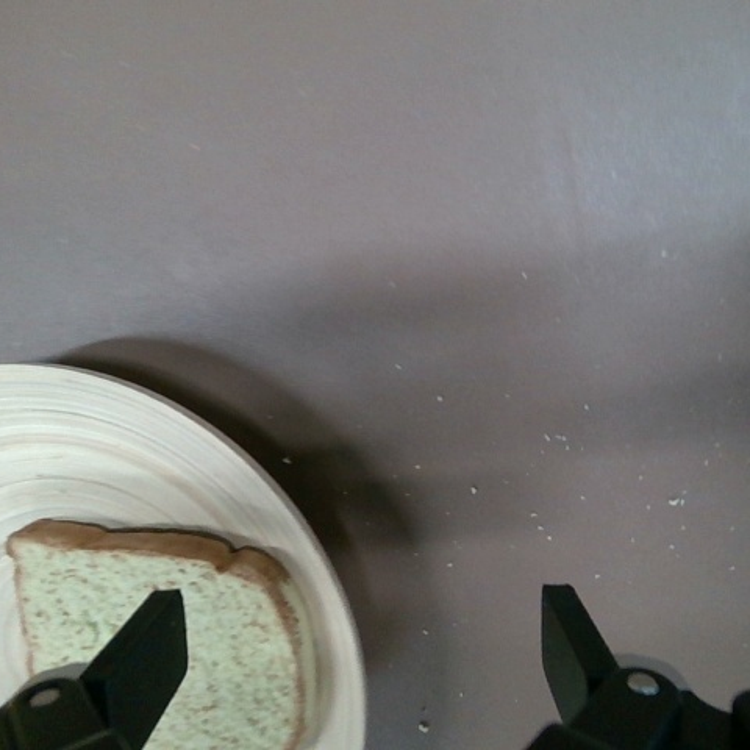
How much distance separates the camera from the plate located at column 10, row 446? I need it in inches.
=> I'd say 10.8 inches.
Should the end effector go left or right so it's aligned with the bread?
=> Left for the bread.
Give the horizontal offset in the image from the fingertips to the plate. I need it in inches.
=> 6.6 inches to the left, roughly.
